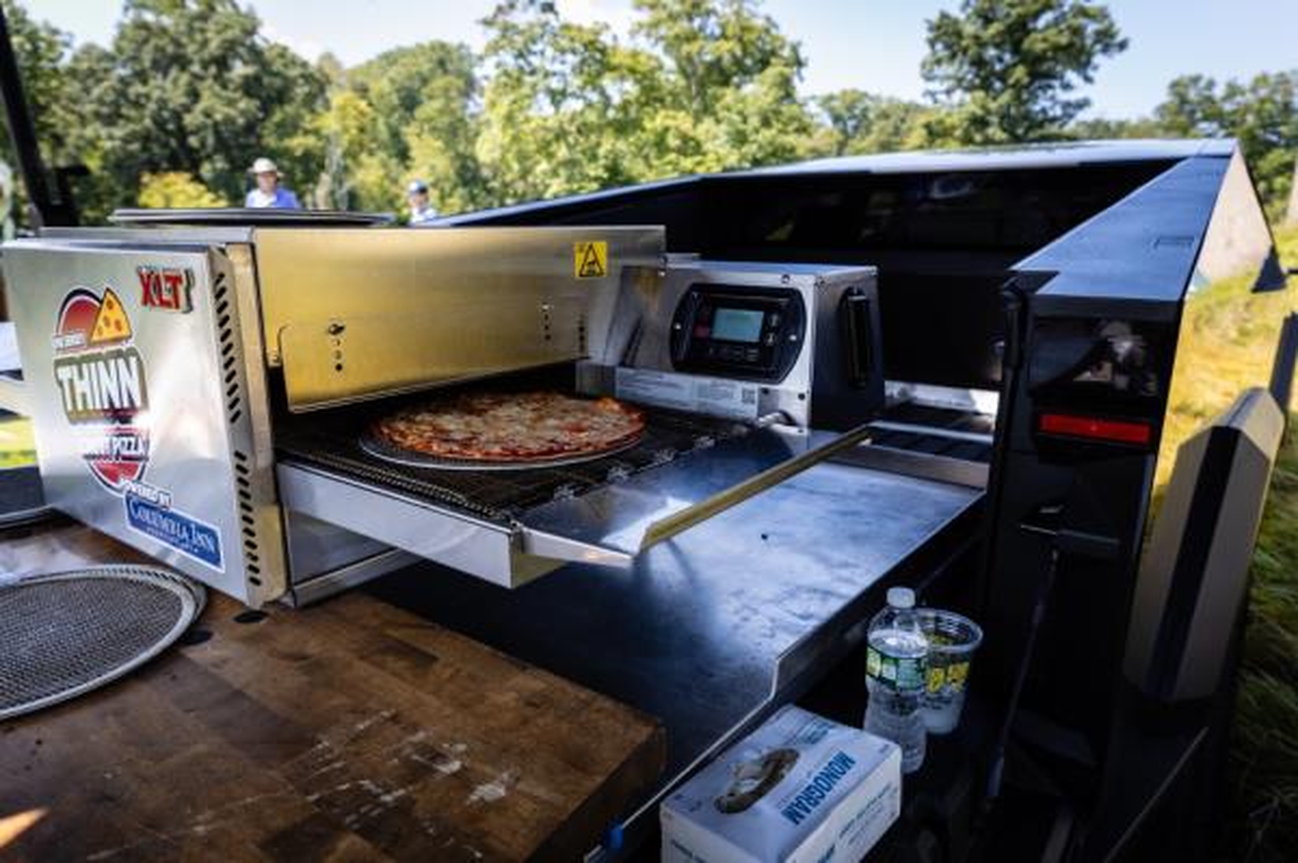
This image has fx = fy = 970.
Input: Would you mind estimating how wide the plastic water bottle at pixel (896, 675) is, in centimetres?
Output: 6.0 centimetres, roughly.
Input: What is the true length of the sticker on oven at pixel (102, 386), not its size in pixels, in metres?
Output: Roughly 0.240 metres.
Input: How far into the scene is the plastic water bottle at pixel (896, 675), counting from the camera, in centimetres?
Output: Roughly 101.3 centimetres from the viewpoint.
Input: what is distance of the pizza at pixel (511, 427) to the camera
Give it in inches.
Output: It's 47.5 inches away.
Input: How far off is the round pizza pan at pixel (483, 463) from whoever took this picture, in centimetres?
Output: Around 104.2 centimetres.
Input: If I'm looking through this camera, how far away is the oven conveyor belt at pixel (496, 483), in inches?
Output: 38.9 inches.
